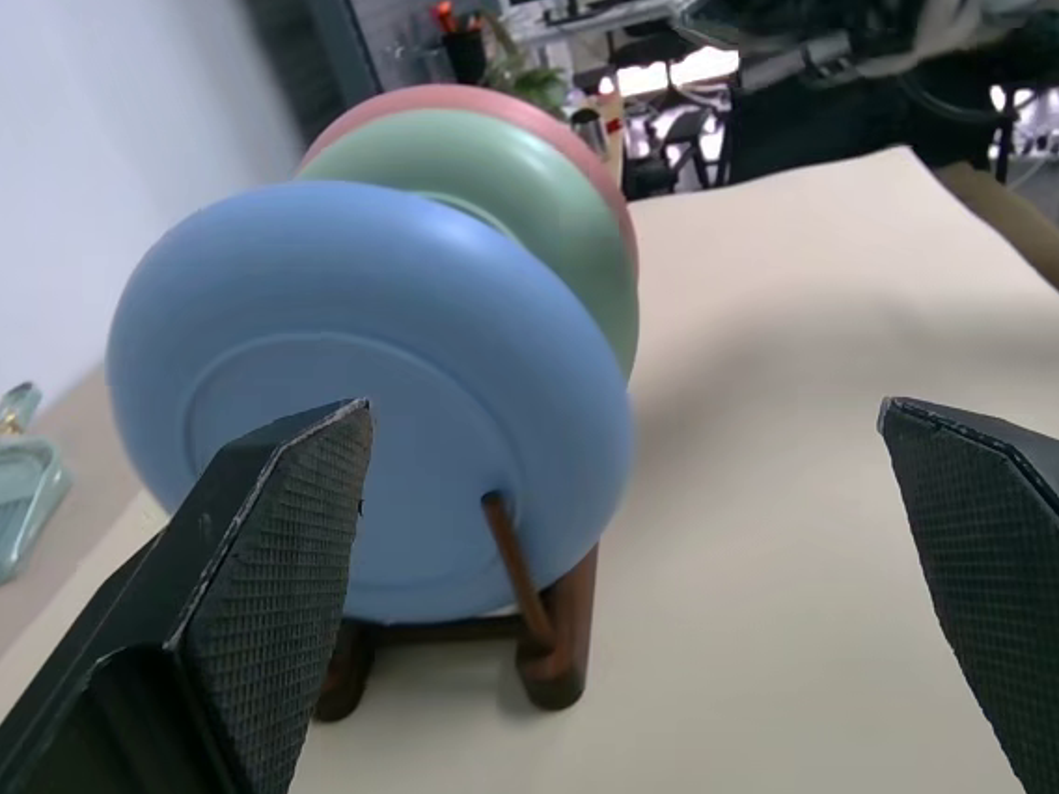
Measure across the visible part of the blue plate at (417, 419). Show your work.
Physical size ≈ 16.5 cm
Opposite edges: (144, 258), (603, 529)
Size in pixels = sqrt((603 - 144)^2 + (529 - 258)^2) = 533 px
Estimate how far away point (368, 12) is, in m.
0.986
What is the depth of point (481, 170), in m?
0.271
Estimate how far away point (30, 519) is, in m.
0.458
